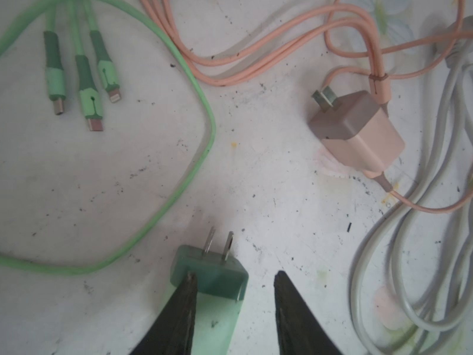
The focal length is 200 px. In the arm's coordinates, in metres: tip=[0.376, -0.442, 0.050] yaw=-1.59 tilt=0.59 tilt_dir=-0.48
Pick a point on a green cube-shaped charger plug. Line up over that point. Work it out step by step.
Green cube-shaped charger plug: at (220, 272)
Spot straight below the gripper: (232, 275)
Error right in the picture ~ -0.006 m
Error up in the picture ~ 0.002 m
Picture right, in the arm's axes = (cos(yaw), sin(yaw)) = (cos(-1.59), sin(-1.59)) = (-0.019, -1.000)
Picture up, in the arm's axes = (-sin(yaw), cos(yaw)) = (1.000, -0.019)
Move = error right * picture right + error up * picture up = -0.006 * (-0.019, -1.000) + 0.002 * (1.000, -0.019) = (0.002, 0.006) m
Goal = tip + move = (0.376, -0.442) + (0.002, 0.006) = (0.378, -0.436) m
Length of the move = sqrt(0.002**2 + 0.006**2) = 0.006 m
Lined up before the move (within 0.02 m)? 0.006 < 0.02, so yes
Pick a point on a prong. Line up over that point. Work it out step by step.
Prong: at (230, 234)
Spot straight below the gripper: (232, 275)
Error right in the picture ~ 0.007 m
Error up in the picture ~ 0.013 m
Picture right, in the arm's axes = (cos(yaw), sin(yaw)) = (cos(-1.59), sin(-1.59)) = (-0.019, -1.000)
Picture up, in the arm's axes = (-sin(yaw), cos(yaw)) = (1.000, -0.019)
Move = error right * picture right + error up * picture up = 0.007 * (-0.019, -1.000) + 0.013 * (1.000, -0.019) = (0.013, -0.007) m
Goal = tip + move = (0.376, -0.442) + (0.013, -0.007) = (0.389, -0.449) m
Length of the move = sqrt(0.013**2 + (-0.007)**2) = 0.015 m
Lined up before the move (within 0.02 m)? 0.015 < 0.02, so yes
